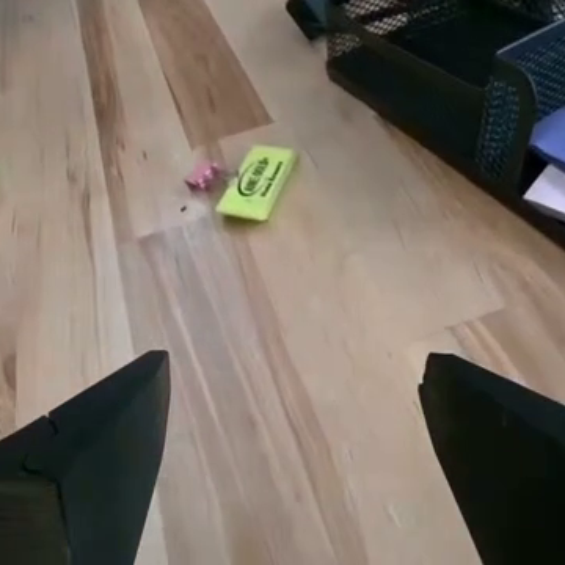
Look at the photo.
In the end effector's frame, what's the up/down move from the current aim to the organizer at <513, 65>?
6.4 cm up.
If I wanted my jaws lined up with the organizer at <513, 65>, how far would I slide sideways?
7.4 cm to the right.
